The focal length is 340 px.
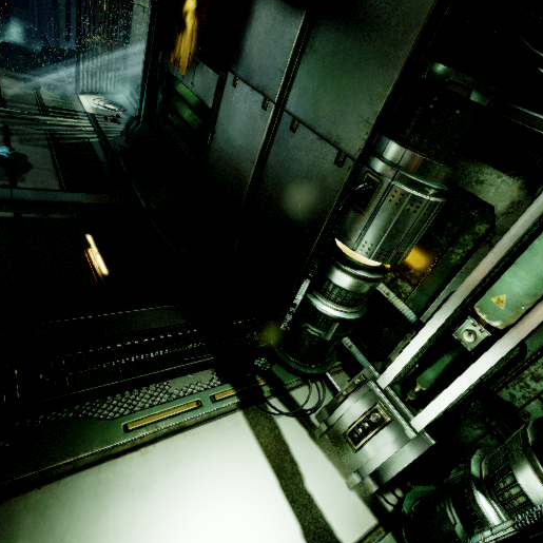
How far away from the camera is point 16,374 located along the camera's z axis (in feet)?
9.06

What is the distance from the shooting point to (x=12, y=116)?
25.3 ft

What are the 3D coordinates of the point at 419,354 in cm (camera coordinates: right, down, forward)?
(128, 72, 286)

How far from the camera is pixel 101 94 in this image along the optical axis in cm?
1088

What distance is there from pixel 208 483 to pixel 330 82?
4253 millimetres

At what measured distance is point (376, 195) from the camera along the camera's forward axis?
257cm

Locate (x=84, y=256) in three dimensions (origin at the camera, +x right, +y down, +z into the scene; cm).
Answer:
(-243, -19, 452)

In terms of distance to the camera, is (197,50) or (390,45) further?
(197,50)

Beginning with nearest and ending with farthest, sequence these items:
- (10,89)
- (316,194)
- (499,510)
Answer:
(499,510)
(316,194)
(10,89)

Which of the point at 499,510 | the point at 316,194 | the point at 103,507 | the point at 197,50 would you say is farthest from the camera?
the point at 197,50

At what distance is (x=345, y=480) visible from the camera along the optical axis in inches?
117

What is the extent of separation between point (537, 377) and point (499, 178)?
62.5 inches

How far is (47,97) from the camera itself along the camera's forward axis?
925 cm

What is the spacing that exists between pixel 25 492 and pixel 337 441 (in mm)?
2416

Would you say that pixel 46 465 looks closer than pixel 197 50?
Yes

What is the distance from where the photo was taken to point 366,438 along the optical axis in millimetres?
2868

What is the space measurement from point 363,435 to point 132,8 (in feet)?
42.2

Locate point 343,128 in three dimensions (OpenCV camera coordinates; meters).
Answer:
(0.83, -1.64, 3.86)

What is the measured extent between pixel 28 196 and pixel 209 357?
4.50 metres

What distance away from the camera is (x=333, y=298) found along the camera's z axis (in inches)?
126

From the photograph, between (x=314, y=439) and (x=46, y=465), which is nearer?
(x=46, y=465)

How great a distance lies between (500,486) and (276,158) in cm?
432

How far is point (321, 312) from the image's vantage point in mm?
3237
